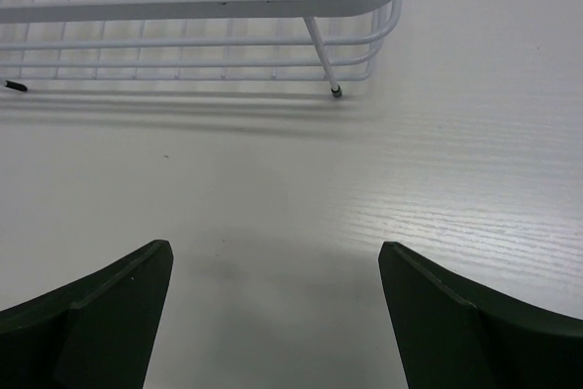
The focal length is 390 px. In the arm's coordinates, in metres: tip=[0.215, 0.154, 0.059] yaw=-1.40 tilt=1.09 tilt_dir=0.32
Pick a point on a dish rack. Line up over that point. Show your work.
Dish rack: at (66, 17)
Where the gripper would land: (309, 260)
Offset right in the picture ≈ -0.064 m
Offset up in the picture ≈ 0.084 m
Picture right, in the arm's axes = (cos(yaw), sin(yaw)) = (cos(-1.40), sin(-1.40)) = (0.170, -0.985)
Picture up, in the arm's axes = (-sin(yaw), cos(yaw)) = (0.985, 0.170)
Move = offset right * picture right + offset up * picture up = -0.064 * (0.170, -0.985) + 0.084 * (0.985, 0.170) = (0.072, 0.077) m
New position = tip + move = (0.215, 0.154) + (0.072, 0.077) = (0.287, 0.231) m
Distance to move = sqrt(0.072^2 + 0.077^2) = 0.105 m
Already lined up (within 0.02 m)? 0.105 >= 0.02, so no
